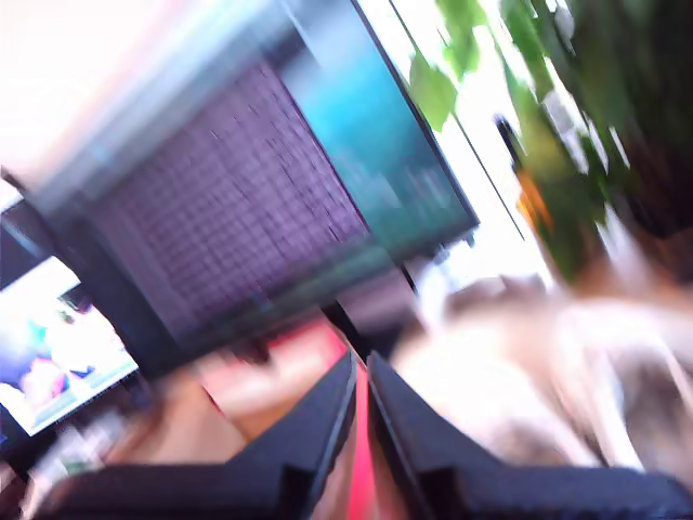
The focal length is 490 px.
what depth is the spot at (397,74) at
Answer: Roughly 44.3 cm.
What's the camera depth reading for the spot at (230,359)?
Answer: Roughly 66.5 cm.
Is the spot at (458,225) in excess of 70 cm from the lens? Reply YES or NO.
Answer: NO.
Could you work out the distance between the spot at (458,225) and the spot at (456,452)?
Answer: Roughly 41.1 cm.
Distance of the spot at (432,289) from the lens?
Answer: Roughly 61.6 cm.
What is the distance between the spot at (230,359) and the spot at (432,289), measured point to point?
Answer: Roughly 28.6 cm.
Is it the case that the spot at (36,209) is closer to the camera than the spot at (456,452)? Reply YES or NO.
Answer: NO.
